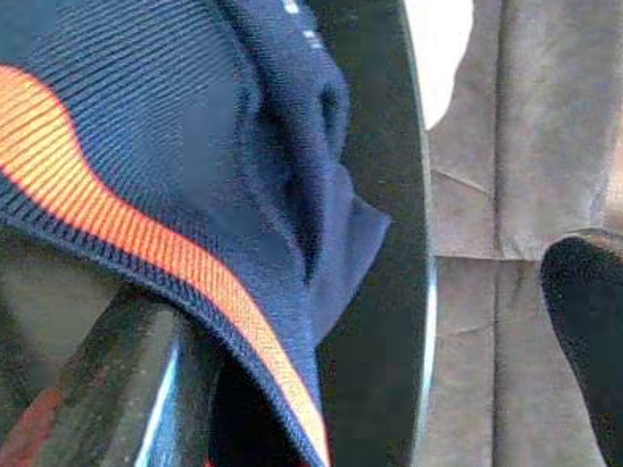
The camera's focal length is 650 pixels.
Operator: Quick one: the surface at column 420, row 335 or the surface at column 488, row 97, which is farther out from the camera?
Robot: surface at column 488, row 97
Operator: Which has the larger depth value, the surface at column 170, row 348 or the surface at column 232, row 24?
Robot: surface at column 232, row 24
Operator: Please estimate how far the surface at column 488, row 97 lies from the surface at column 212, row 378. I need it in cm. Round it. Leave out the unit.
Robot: 95
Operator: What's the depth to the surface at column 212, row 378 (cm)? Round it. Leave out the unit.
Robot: 8
